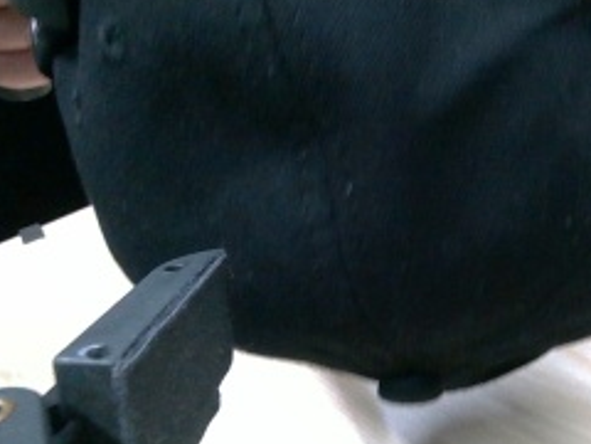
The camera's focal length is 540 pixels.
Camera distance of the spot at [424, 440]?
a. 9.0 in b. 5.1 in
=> a
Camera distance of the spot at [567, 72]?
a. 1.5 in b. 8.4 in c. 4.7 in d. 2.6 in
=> c
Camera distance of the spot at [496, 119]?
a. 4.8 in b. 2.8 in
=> a
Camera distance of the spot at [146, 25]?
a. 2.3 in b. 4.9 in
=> b
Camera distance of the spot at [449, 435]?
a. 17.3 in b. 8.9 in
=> b
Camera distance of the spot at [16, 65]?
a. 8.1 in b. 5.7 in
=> a
